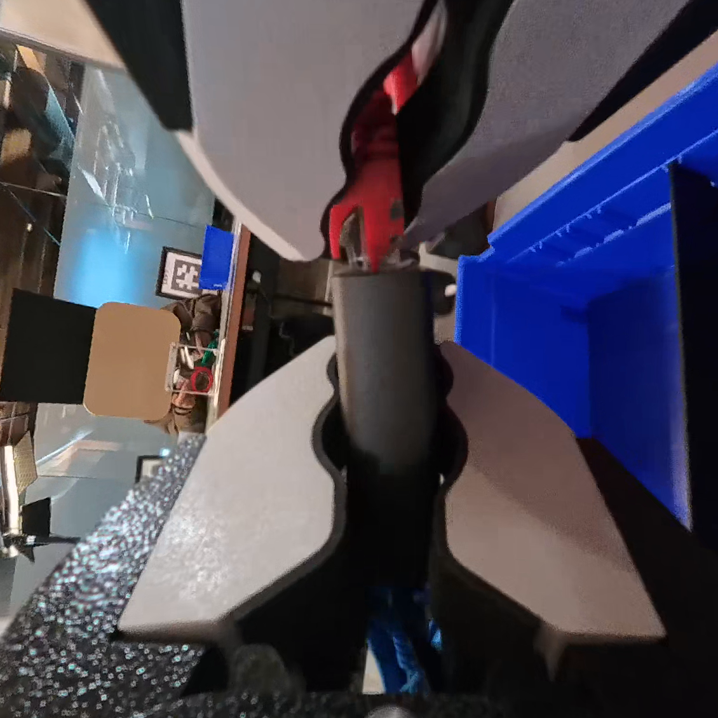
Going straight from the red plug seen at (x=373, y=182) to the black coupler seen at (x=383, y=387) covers 1.5 inches.
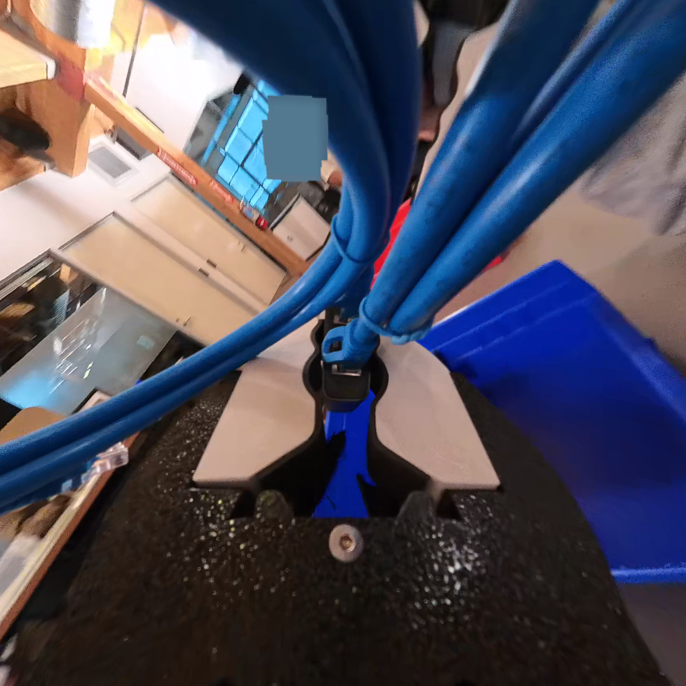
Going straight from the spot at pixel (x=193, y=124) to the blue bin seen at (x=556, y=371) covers 217.6 inches.
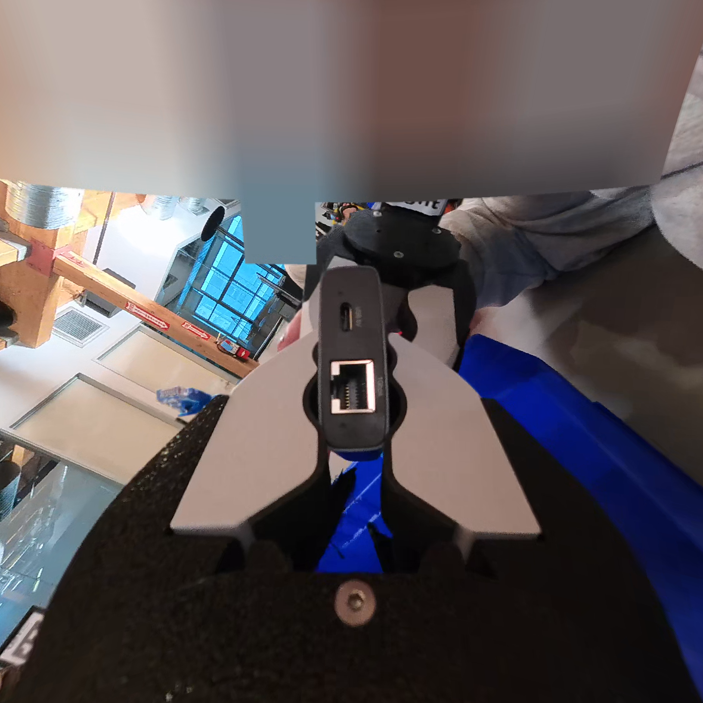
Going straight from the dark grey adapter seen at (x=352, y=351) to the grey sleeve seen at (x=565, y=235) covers 12.2 inches.
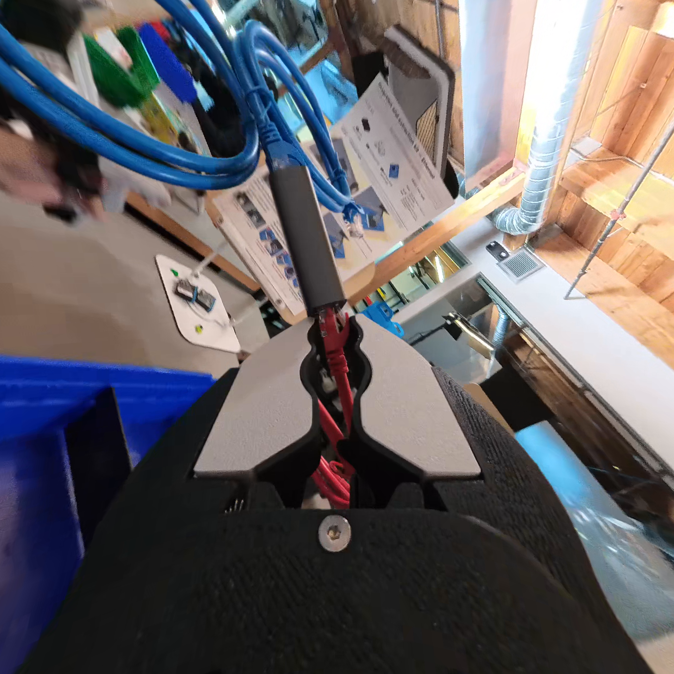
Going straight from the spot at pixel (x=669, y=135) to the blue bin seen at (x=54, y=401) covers 110.3 inches.
